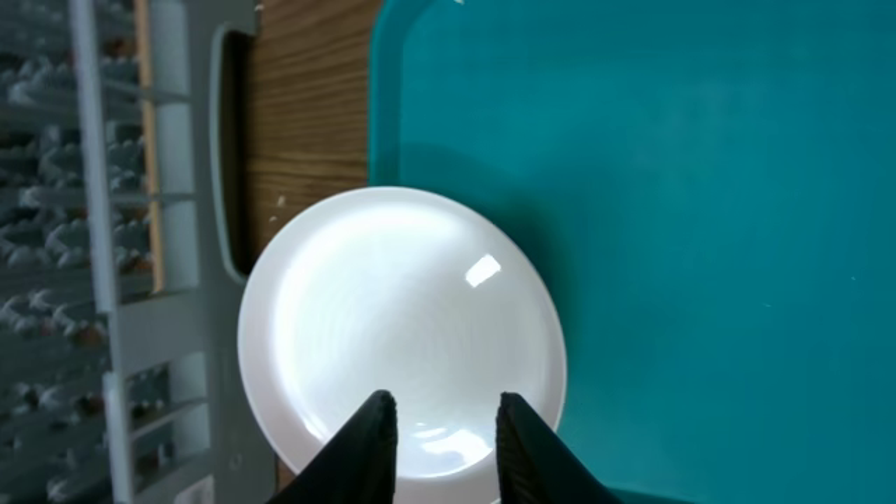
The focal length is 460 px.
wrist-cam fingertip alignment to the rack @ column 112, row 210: Left by 16 cm; up by 0 cm.
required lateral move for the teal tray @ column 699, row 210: Right.
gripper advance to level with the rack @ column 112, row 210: 13 cm.
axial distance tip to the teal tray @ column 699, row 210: 15 cm.
